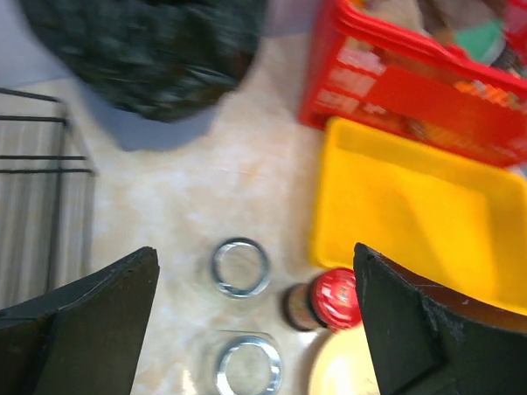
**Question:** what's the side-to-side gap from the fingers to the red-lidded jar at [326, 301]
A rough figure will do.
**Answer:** 8 cm to the right

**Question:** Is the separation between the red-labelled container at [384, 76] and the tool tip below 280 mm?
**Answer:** No

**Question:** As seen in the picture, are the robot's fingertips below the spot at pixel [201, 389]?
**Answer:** No

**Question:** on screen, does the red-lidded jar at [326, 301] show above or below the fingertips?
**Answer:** Below

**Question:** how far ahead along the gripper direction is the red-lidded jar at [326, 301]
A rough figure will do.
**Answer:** Approx. 8 cm

